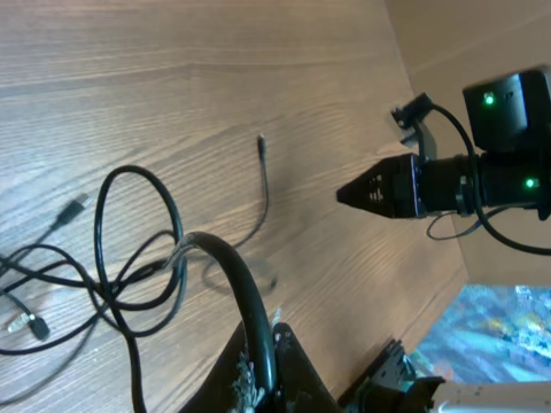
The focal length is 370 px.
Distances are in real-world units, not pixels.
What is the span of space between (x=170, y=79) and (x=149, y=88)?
0.121 feet

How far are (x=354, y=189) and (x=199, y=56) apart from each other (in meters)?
0.310

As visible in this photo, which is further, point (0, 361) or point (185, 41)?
point (185, 41)

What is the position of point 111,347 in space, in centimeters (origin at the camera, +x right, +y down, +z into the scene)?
(-18.4, 15.8, 41.4)

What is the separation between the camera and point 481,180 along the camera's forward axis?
362mm

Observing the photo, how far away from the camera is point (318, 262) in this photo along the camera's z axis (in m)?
0.651

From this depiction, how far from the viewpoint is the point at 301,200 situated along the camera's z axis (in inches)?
25.43

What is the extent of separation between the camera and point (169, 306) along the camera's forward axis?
46.5 cm

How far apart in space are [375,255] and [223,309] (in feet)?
1.228

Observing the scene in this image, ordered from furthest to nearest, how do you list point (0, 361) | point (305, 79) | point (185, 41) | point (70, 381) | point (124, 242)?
point (305, 79) > point (185, 41) > point (124, 242) > point (70, 381) > point (0, 361)

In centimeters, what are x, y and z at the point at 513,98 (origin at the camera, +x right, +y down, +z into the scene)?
(20.8, -9.5, 32.5)

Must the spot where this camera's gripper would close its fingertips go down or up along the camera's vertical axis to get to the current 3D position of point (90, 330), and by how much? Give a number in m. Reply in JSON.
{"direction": "down", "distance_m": 0.102}

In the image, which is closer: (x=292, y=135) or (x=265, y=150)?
(x=265, y=150)

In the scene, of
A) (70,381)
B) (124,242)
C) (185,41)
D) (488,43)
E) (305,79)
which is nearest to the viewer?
(70,381)

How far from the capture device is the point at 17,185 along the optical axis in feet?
1.240

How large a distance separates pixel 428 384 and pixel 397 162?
347 millimetres

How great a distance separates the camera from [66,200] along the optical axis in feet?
1.331

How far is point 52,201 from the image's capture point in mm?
397

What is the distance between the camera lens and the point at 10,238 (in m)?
0.368

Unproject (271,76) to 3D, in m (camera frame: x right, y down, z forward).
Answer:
(-0.007, -0.225, 0.645)

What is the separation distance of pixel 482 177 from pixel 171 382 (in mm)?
419

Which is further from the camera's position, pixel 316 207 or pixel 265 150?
pixel 316 207

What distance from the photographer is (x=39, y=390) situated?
0.365 metres

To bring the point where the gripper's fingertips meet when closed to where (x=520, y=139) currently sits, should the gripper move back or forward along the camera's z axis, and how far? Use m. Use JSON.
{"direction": "forward", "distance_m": 0.237}

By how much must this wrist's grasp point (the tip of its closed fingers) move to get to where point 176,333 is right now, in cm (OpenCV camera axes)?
(-12.3, 12.6, 37.1)

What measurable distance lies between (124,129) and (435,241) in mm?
776

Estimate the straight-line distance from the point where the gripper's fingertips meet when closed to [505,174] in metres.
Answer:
0.339
